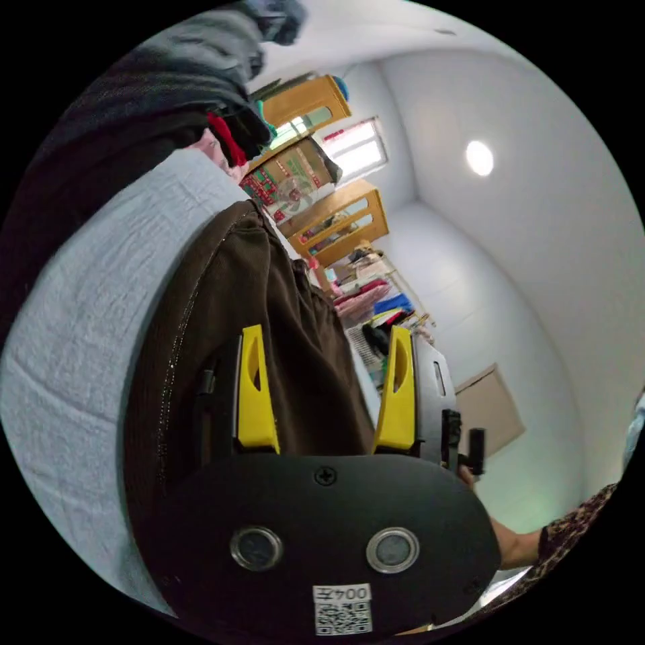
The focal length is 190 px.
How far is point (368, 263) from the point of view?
2.636m

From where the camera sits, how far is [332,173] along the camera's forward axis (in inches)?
79.69

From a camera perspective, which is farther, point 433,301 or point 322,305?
point 433,301

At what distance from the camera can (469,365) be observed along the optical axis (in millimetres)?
2086

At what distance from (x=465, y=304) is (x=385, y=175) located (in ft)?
10.049

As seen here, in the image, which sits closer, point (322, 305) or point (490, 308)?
point (322, 305)

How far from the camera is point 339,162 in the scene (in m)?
2.803

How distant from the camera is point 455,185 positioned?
7.222 feet

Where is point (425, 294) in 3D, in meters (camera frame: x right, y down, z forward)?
(1.572, -0.531, 2.721)

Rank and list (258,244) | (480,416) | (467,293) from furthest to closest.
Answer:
(467,293) > (480,416) > (258,244)

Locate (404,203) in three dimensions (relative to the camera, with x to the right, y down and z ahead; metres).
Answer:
(1.839, -2.932, 3.663)

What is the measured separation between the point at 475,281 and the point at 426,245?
1134mm

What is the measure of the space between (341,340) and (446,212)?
420.2 centimetres

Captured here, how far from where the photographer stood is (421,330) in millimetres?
1973

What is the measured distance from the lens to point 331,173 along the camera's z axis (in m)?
2.031

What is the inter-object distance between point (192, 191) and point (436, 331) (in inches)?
113.79

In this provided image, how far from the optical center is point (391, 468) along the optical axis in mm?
46

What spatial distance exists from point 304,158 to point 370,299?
2037mm

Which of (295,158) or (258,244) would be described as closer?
(258,244)

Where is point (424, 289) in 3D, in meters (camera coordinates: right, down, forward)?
(1.575, -0.615, 2.763)

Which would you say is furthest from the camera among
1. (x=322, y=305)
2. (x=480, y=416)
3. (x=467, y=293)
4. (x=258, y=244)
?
(x=467, y=293)

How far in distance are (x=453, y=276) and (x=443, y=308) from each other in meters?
0.654

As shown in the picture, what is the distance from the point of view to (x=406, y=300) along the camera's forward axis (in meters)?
2.216
